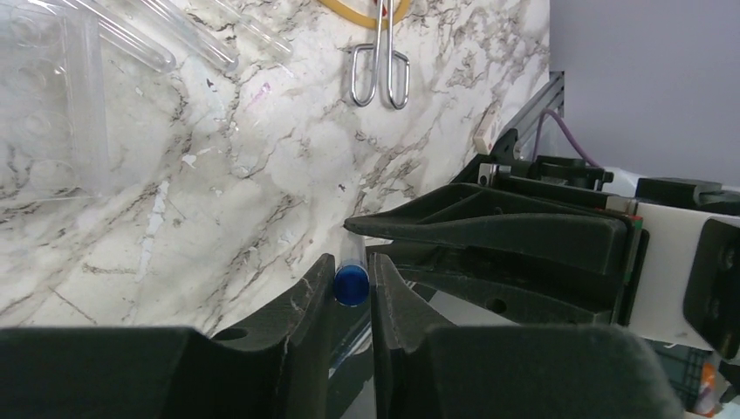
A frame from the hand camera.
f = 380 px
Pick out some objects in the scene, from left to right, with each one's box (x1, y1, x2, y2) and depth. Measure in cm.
clear plastic container: [0, 2, 109, 206]; 17.2 cm
metal tongs: [351, 0, 410, 110]; 35.8 cm

